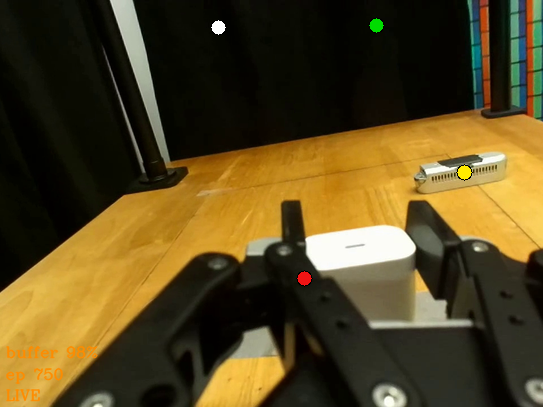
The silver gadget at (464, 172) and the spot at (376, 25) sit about 0.393m from each other.
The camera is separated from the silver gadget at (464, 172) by 0.403m.
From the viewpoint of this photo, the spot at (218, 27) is 0.717m away.
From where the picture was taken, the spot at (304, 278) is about 0.102m away.
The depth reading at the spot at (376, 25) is 0.690m.
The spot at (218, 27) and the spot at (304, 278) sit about 0.698m from each other.
